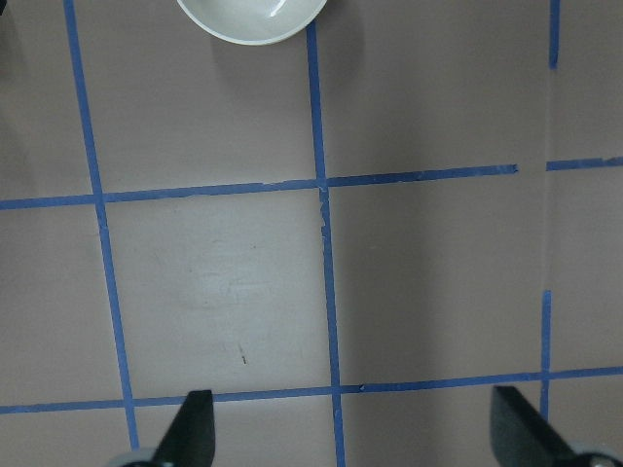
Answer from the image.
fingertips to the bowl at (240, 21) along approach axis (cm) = 31.1
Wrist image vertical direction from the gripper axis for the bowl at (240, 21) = up
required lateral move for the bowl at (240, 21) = left
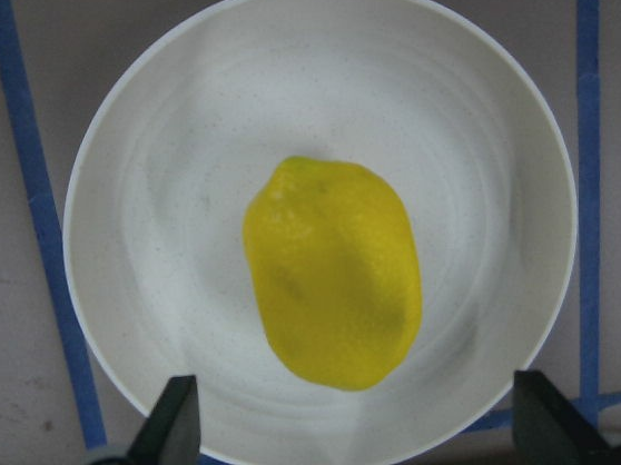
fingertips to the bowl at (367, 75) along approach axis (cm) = 6.0
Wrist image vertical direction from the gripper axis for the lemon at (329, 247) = up
